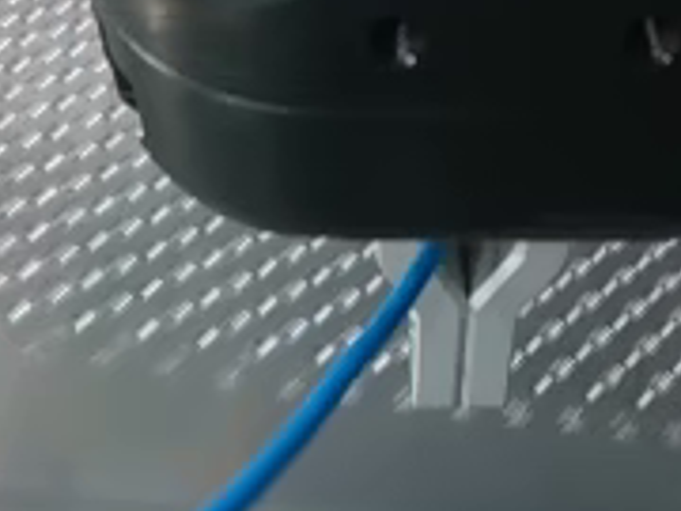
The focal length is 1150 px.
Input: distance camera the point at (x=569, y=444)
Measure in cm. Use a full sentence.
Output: Looking through the camera, the point at (x=569, y=444) is about 38.2 cm away.
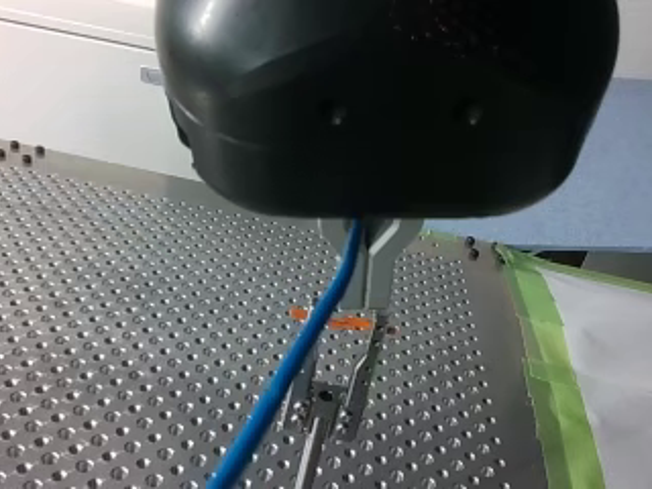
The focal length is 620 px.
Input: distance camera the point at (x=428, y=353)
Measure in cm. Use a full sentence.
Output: Looking through the camera, the point at (x=428, y=353) is about 50.3 cm away.
